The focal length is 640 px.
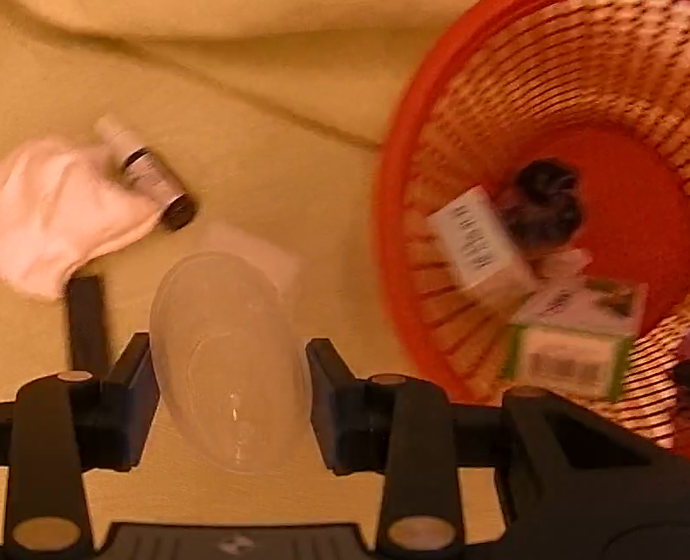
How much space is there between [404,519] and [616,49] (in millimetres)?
304

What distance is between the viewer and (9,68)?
1.205ft

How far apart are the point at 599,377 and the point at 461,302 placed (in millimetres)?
71

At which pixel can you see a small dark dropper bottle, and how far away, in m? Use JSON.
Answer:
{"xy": [148, 177], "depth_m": 0.348}

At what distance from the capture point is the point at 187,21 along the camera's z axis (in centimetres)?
35.0

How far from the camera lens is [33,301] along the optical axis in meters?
0.325

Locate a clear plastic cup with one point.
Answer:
[230, 351]

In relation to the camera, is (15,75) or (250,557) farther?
(15,75)

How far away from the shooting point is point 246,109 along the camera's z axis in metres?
0.407

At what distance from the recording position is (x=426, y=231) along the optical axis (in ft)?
0.903

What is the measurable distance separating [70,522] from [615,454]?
2.90 inches

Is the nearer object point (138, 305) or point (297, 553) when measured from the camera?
point (297, 553)

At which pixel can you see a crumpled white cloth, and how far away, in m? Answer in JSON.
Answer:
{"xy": [45, 216], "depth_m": 0.304}

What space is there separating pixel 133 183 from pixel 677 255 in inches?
13.10

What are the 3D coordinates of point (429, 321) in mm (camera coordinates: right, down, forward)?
(34, 16, 251)

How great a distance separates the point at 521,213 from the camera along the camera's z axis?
14.65 inches

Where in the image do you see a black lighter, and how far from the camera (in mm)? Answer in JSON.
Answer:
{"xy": [85, 315], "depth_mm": 320}

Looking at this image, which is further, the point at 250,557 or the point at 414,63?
the point at 414,63

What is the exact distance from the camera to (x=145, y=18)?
35.2 centimetres

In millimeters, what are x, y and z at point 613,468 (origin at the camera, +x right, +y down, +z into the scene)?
(37, 26, 78)

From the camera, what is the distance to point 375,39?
354 mm
